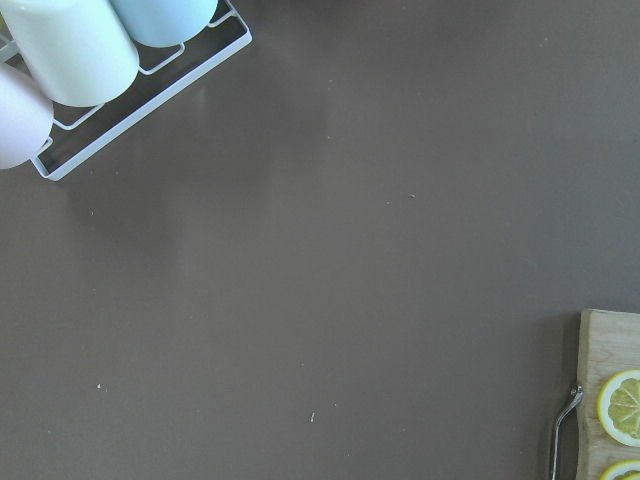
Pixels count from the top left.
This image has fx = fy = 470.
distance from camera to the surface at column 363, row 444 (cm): 38.6
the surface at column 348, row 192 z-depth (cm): 40.5
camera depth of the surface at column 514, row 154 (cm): 40.1
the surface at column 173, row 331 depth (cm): 40.3
